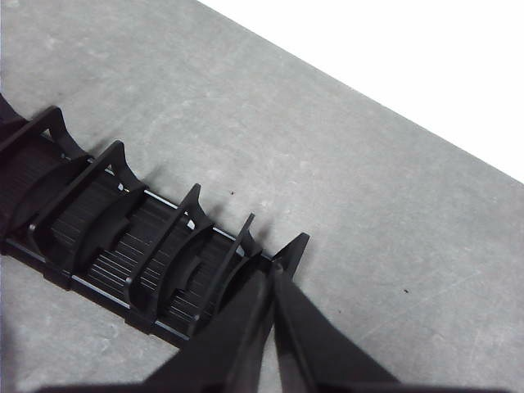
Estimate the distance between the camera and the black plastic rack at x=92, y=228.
about 32.1 centimetres
